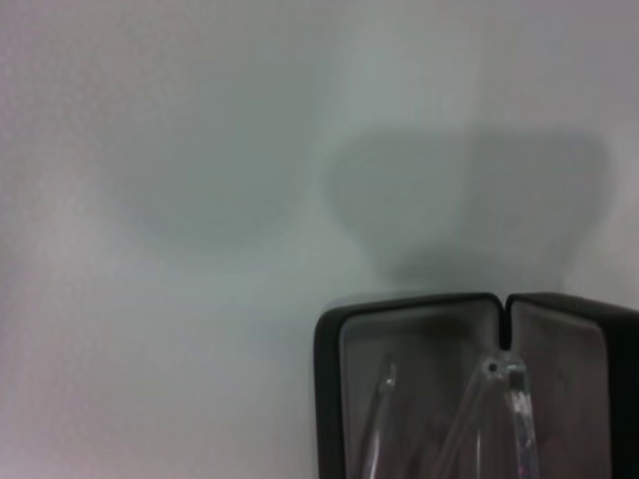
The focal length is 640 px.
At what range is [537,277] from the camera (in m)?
0.243

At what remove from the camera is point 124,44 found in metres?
0.204

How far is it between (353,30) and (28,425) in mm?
167

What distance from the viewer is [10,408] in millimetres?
196

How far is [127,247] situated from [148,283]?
0.013 metres

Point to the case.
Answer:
(330,396)

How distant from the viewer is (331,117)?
0.222 m

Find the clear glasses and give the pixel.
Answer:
(513, 412)

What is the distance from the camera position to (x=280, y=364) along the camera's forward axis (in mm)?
218

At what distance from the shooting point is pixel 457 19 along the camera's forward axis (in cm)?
23.5

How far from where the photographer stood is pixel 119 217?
0.668 ft

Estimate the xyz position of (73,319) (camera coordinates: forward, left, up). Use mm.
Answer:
(200, 77, -25)

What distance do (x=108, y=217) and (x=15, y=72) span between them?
0.051 m

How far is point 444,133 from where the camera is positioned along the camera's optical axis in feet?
0.764

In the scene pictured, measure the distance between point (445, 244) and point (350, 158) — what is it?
48mm

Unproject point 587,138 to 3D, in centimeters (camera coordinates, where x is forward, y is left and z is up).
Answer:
(24.7, -10.3, 3.9)
